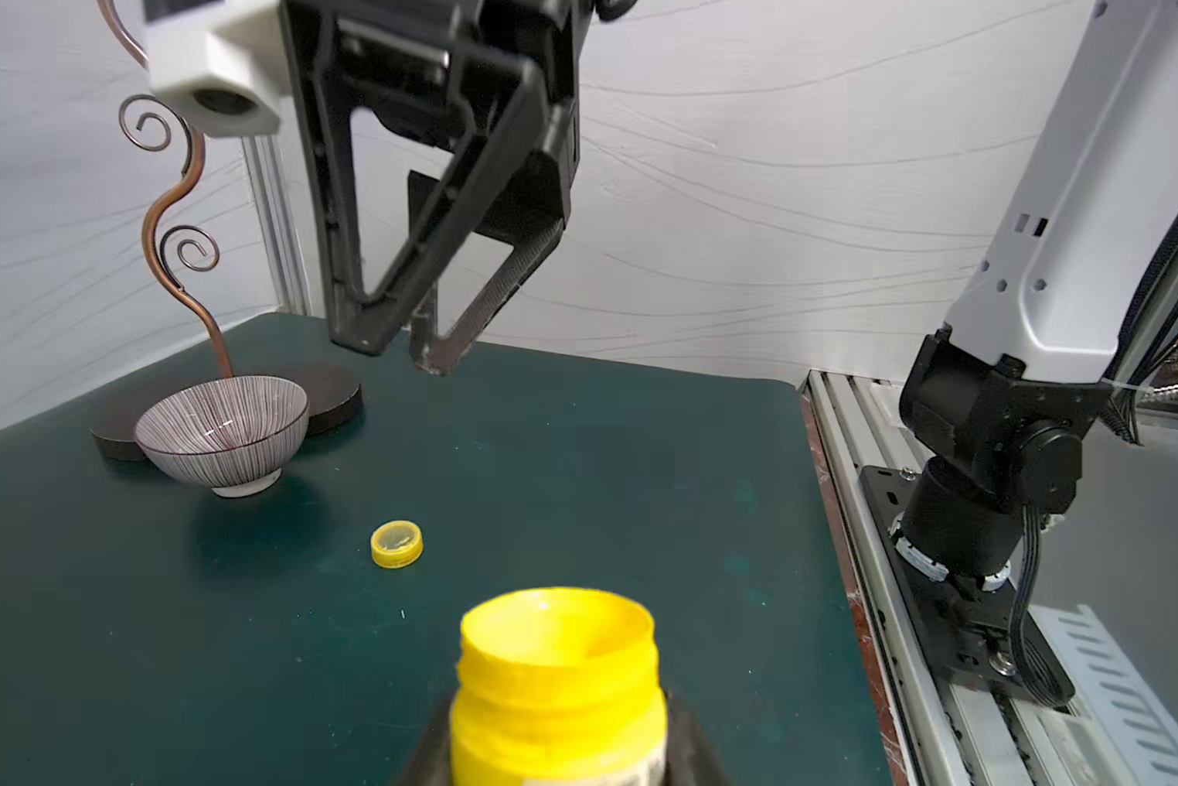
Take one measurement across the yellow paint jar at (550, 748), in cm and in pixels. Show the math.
True size ~ 3.0 cm
Edge pixels: (452, 748), (664, 750)
Size in pixels = sqrt((664 - 452)**2 + (750 - 748)**2) = 212 px
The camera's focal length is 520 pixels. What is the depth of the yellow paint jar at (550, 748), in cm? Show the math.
Distance from the camera = focal length * true size / size in pixels = 520 * 3.0 / 212 = 7.4 cm
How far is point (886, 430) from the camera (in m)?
0.510
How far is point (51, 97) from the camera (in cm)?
47.2
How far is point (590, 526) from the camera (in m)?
0.380
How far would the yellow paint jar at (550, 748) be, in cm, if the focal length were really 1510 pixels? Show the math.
Distance from the camera = focal length * true size / size in pixels = 1510 * 3.0 / 212 = 21.4 cm
